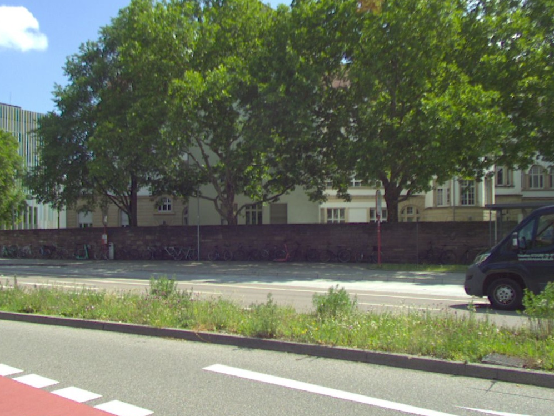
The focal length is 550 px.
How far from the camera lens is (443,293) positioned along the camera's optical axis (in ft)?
56.3

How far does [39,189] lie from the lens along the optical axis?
1417 inches

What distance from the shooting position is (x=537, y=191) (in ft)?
213

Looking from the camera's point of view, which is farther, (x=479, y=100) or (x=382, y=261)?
(x=382, y=261)

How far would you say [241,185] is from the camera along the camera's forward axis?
147 feet

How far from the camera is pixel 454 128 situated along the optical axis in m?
23.5

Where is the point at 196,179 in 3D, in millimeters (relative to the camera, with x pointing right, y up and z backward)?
(-5304, 1789, -35988)

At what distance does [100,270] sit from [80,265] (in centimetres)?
349

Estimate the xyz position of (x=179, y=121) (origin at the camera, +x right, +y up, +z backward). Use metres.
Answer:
(-4.80, 4.08, -26.81)

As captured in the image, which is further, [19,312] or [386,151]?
[386,151]

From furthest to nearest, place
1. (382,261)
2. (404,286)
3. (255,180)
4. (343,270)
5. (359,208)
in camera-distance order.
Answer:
(359,208) → (255,180) → (382,261) → (343,270) → (404,286)

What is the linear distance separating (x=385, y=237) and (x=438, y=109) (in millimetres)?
9040

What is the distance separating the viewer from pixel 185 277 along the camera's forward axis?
2507cm

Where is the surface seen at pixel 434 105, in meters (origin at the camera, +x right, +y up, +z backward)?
(6.35, 4.03, -23.70)

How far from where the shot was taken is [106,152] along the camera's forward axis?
29467 mm

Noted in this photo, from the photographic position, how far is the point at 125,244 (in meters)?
37.2

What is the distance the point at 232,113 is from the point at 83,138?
39.9 feet

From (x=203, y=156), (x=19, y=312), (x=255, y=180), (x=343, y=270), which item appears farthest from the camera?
(x=255, y=180)

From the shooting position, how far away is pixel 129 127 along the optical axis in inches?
1210

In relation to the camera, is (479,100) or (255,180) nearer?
(479,100)

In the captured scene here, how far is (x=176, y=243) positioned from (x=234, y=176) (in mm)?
7950

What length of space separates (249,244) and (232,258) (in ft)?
4.34

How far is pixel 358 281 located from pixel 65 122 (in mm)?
23700
